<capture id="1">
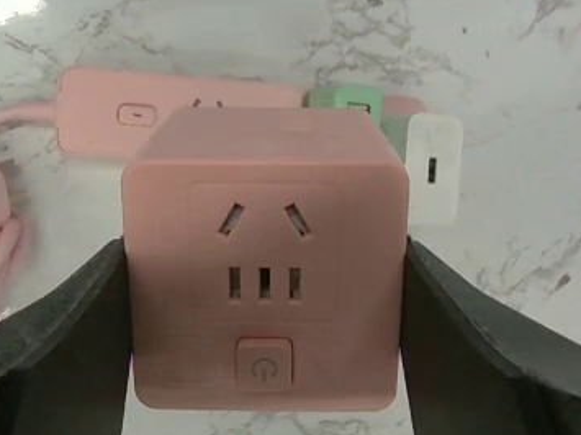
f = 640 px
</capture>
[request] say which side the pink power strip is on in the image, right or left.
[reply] Left.
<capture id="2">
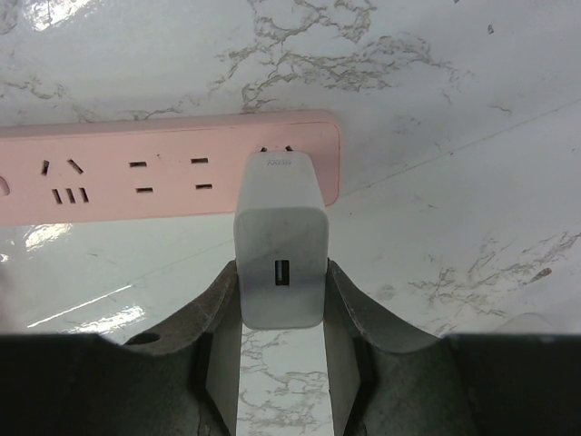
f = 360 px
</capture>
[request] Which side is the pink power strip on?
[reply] Left.
